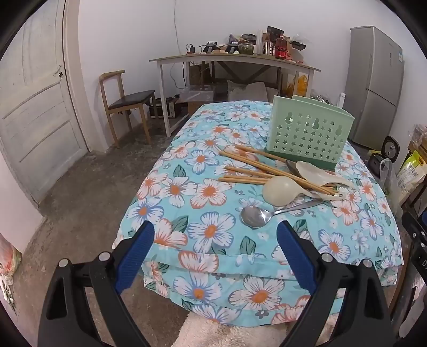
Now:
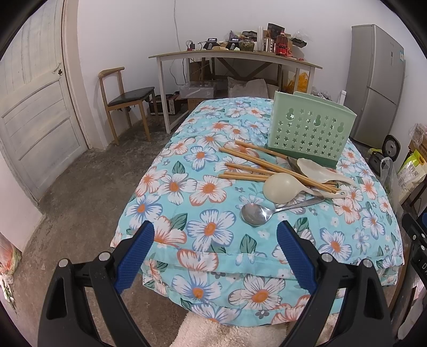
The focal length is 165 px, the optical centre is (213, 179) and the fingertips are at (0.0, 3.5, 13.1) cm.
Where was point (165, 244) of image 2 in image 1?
[166, 246]
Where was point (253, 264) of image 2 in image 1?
[253, 265]
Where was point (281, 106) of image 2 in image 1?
[280, 110]
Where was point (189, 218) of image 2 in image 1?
[190, 220]
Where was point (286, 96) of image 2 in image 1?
[285, 100]
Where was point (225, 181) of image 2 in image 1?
[225, 184]
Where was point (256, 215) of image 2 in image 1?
[255, 217]
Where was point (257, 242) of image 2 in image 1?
[256, 243]
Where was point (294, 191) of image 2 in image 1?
[293, 194]
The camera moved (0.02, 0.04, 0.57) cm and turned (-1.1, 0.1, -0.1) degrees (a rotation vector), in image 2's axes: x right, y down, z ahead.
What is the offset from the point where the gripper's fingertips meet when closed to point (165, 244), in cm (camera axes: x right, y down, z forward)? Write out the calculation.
Same point in image 1: (166, 246)
Lens distortion: small
With the camera's turn undone = (166, 246) rotated by (1.1, -0.1, 0.1) degrees = (166, 242)
Shift in y = 242 - 244 = -2 px, too small to triangulate
Estimated depth ≈ 19.6 cm
Right of the camera ≈ -6.3 cm
Down from the camera ≈ 8.4 cm
From the fingertips = (right, down, depth) - fingertips = (-6.3, 8.4, 19.6) - (0.0, 3.5, 13.1) = (-6.3, 4.9, 6.5) cm
Between the fingers? no
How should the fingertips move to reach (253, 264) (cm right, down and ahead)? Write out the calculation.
Same point in image 1: (253, 265)
Lens distortion: too large to triangulate
Estimated depth ≈ 17.5 cm
Right of the camera ≈ 4.8 cm
Down from the camera ≈ 10.2 cm
From the fingertips = (right, down, depth) - fingertips = (4.8, 10.2, 17.5) - (0.0, 3.5, 13.1) = (4.8, 6.7, 4.4) cm
Between the fingers? no
